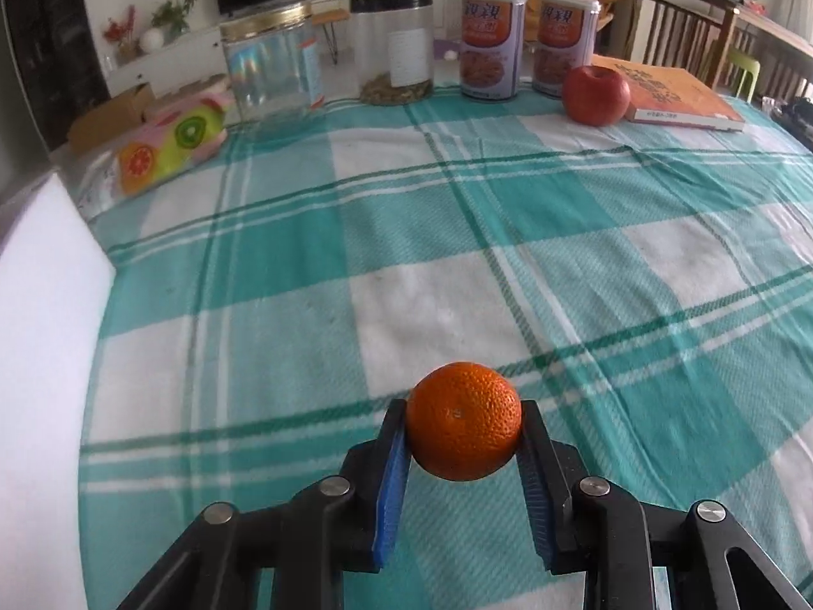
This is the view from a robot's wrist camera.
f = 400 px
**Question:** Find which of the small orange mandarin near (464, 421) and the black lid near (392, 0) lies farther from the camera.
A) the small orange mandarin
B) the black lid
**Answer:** B

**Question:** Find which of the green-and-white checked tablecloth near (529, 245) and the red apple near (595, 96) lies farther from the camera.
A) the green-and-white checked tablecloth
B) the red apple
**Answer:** B

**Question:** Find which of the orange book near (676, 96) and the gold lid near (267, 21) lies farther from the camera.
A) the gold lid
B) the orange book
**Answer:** B

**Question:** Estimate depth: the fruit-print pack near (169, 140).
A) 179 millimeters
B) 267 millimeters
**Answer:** B

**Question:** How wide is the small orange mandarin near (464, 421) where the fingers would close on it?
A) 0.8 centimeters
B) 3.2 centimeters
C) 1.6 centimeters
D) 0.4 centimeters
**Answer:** B

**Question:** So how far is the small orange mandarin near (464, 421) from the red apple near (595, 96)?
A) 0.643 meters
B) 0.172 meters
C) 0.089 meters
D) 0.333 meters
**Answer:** D

